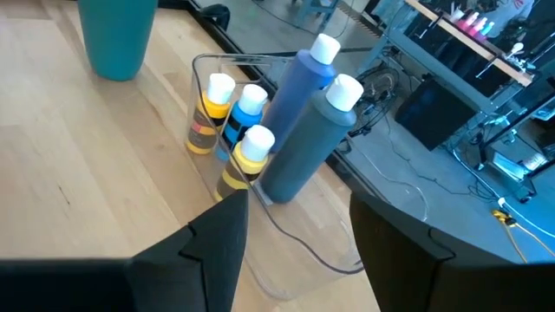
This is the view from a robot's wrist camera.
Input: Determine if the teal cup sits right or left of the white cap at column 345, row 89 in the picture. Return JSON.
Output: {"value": "left"}
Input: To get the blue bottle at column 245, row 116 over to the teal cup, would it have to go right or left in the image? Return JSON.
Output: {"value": "left"}
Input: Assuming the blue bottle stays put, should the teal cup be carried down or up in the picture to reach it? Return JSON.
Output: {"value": "down"}
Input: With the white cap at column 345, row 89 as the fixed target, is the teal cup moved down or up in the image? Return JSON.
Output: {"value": "down"}
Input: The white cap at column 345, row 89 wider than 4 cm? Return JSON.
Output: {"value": false}
